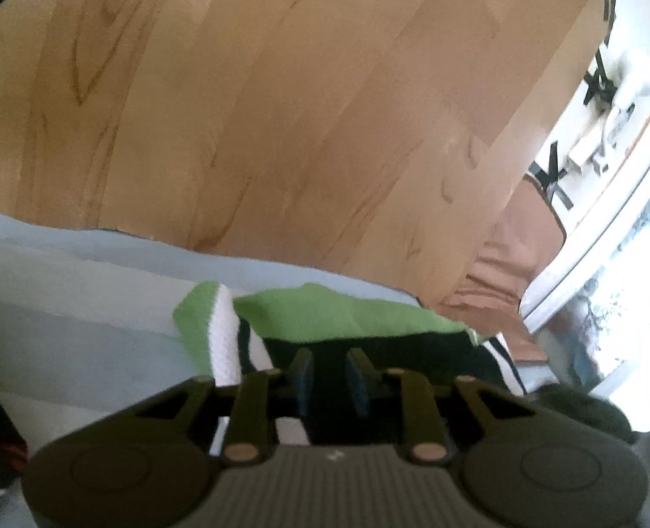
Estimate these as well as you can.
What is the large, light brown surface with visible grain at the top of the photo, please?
A wooden panel

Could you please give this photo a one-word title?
Bedroom

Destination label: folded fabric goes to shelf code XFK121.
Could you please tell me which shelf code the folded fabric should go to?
The folded fabric should go to shelf code XFK121.

Tell me the distance from the viewpoint to the point @ x=349, y=314.
28.4 cm.

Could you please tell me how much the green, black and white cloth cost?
I'm sorry, but the photo doesn't show what the cloth cost.

From the camera's point of view, how much farther is the point @ x=499, y=288 than the point at x=193, y=405?
46.6 cm.

The light wooden panel @ x=284, y=117 — depth?
24.3 cm.

